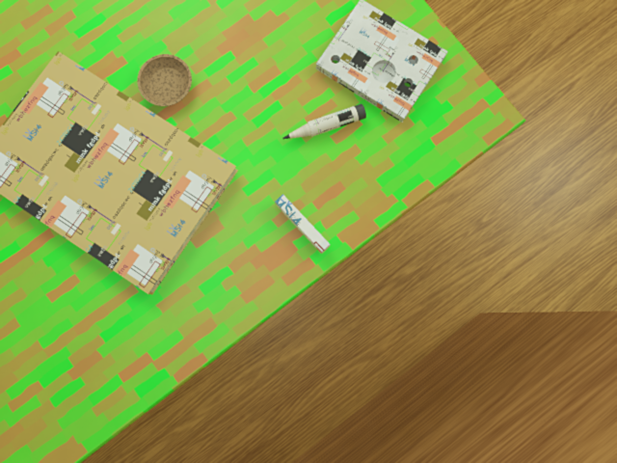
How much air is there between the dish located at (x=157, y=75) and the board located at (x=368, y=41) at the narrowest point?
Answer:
Approximately 13.9 cm
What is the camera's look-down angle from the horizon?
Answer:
Approximately 82°
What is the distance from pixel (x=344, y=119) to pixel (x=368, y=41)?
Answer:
Approximately 9.5 cm
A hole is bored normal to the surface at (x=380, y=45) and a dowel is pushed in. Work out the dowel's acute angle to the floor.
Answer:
Approximately 90°
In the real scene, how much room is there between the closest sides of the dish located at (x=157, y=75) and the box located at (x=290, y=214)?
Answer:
Approximately 15.6 cm
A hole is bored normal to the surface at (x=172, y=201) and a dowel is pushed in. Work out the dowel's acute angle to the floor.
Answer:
Approximately 90°
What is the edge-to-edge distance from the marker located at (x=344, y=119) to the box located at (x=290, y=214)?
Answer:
Approximately 6.4 cm
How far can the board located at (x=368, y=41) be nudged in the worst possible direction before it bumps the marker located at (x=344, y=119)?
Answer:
Approximately 1.0 cm
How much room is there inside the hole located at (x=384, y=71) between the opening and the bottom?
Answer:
Approximately 0.9 cm
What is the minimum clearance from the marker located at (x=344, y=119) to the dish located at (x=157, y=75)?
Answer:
Approximately 11.6 cm
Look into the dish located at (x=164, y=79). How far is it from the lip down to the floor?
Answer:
Approximately 1.2 cm
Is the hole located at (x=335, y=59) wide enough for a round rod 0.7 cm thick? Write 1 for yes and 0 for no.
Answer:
1
